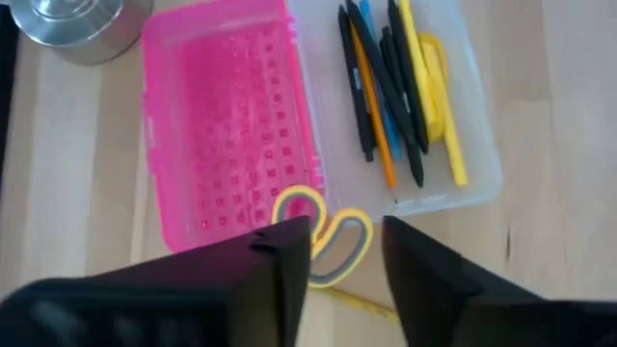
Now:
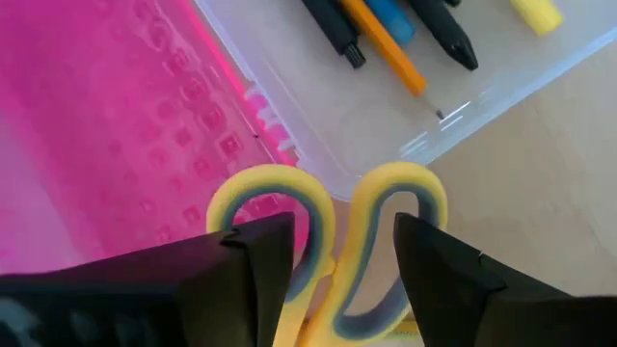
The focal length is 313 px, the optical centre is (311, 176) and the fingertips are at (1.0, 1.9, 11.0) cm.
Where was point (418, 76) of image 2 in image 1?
[394, 180]
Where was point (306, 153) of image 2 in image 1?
[327, 193]
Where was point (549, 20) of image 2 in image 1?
[461, 181]
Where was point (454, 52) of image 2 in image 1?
[415, 176]
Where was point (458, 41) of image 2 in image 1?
[418, 172]
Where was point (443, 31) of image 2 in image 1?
[414, 164]
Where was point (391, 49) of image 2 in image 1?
[387, 160]
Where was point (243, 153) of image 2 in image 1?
[295, 176]
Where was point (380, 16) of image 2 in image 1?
[388, 142]
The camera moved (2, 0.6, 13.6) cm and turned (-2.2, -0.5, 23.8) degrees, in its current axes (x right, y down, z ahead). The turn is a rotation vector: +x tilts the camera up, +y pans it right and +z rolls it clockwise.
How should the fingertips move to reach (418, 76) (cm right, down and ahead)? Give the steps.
In image 1: (394, 180)
Lens distortion: small
Corrected for the turn = (394, 180) rotated by (2.2, 0.5, -23.8) degrees = (389, 134)
Shift in y = 134 - 76 = 58 px
Pixels from centre = 134 - 176 = -42 px
Depth = (focal length * move down - pixels from centre * move ahead) / shift = (313 * 0.6 - (-42) * 13.6) / 58 = (187.8 - (-571.2)) / 58 = 759 / 58 = 13.1 cm
Right of the camera = (x - centre x) * depth / focal length = (418 - 311) * 13.1 / 313 = 4.5 cm
Down from the camera = (y - centre y) * depth / focal length = (76 - 176) * 13.1 / 313 = -4.2 cm
Offset = (right, down, depth) - fingertips = (4.5, -4.2, 13.1) - (1.0, 1.9, 11.0) = (3.5, -6.1, 2.1) cm
Is that point where the fingertips would close? no
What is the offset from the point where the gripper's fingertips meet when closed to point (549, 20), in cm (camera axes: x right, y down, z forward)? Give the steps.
In image 1: (461, 181)
Lens distortion: small
Corrected for the turn = (461, 181) rotated by (2.2, 0.5, -23.8) degrees = (452, 107)
Shift in x = 452 - 549 = -97 px
Pixels from centre = 452 - 311 = 141 px
Depth = (focal length * move right - pixels from centre * move ahead) / shift = (313 * 2 - 141 * 13.6) / (-97) = (626 - 1917.6) / (-97) = -1291.6 / (-97) = 13.3 cm
Right of the camera = (x - centre x) * depth / focal length = (549 - 311) * 13.3 / 313 = 10.1 cm
Down from the camera = (y - centre y) * depth / focal length = (20 - 176) * 13.3 / 313 = -6.6 cm
Offset = (right, down, depth) - fingertips = (10.1, -6.6, 13.3) - (1.0, 1.9, 11.0) = (9.1, -8.5, 2.3) cm
Is that point where the fingertips would close? no
